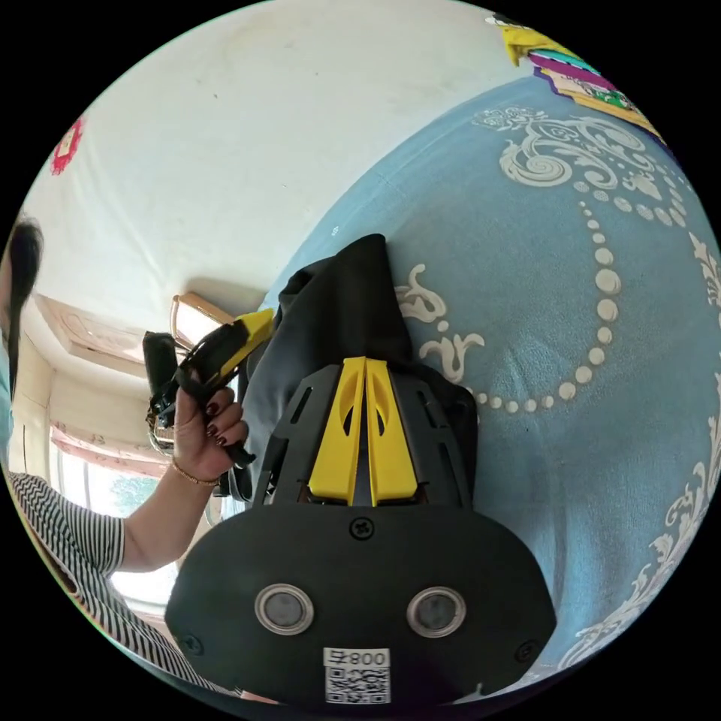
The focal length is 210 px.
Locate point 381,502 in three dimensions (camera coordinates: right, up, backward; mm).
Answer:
(5, -42, -59)

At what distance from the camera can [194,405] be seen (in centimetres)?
15.3

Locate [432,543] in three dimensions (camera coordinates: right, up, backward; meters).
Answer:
(0.016, -0.043, -0.040)

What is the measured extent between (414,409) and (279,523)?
6.4 centimetres

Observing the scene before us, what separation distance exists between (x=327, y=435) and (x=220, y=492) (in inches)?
28.58

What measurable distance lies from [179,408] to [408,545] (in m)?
0.206

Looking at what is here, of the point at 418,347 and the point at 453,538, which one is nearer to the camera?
the point at 453,538

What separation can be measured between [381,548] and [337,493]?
0.023 metres

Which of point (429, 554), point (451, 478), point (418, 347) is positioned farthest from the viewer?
point (418, 347)

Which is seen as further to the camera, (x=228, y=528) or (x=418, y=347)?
(x=418, y=347)

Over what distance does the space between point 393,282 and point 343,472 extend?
17.0cm

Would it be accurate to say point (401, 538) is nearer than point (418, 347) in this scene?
Yes

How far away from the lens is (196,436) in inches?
6.08

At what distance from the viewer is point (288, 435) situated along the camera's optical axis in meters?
0.074

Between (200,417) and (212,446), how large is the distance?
0.032 metres

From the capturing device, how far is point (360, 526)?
4.6 cm

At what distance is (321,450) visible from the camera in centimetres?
7.1

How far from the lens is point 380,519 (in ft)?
0.151

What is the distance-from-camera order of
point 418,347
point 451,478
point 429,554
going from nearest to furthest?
point 429,554 → point 451,478 → point 418,347

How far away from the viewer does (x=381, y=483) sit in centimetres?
6.2

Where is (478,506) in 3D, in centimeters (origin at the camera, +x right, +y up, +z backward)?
(6.3, -7.8, -9.4)

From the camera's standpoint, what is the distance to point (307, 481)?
0.201 ft

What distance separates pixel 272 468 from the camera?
2.51 inches
